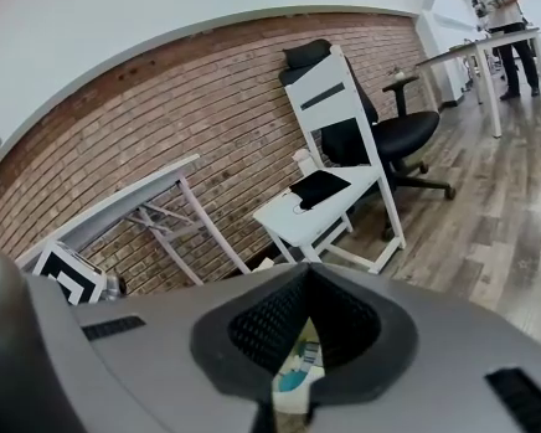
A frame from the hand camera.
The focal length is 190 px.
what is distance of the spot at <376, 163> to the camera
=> 541 mm
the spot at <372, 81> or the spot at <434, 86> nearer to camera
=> the spot at <372, 81>
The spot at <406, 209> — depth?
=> 842 mm
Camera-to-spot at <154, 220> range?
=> 958 mm
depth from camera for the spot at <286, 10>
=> 748 mm
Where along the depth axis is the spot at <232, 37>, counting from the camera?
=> 817 mm
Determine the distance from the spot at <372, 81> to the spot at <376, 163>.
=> 1248 mm
